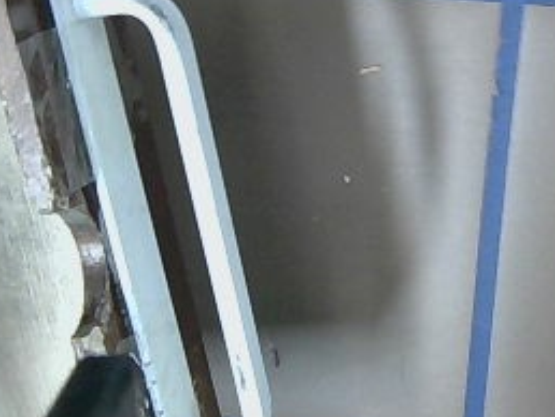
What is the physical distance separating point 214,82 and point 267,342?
0.436ft

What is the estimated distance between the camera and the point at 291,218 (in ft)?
1.57

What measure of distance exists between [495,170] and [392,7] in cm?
8.6

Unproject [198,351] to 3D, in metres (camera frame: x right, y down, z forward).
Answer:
(-0.027, 0.050, 0.361)

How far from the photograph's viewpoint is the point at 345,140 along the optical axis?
17.95 inches

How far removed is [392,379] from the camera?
1.618ft

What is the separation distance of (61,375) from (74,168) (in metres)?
0.12

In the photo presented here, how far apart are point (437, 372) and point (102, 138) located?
0.789 feet

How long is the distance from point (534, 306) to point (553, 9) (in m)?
0.14

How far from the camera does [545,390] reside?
47.3cm

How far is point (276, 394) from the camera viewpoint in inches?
20.26

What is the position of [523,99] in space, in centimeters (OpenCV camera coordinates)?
(10.6, -4.7, 42.6)

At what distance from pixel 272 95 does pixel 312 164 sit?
0.121ft

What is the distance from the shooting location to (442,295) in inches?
18.49

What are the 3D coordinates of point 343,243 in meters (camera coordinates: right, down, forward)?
(0.031, 0.017, 0.475)

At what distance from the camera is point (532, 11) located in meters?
0.41

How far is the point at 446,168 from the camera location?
0.45m

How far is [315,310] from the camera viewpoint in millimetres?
492
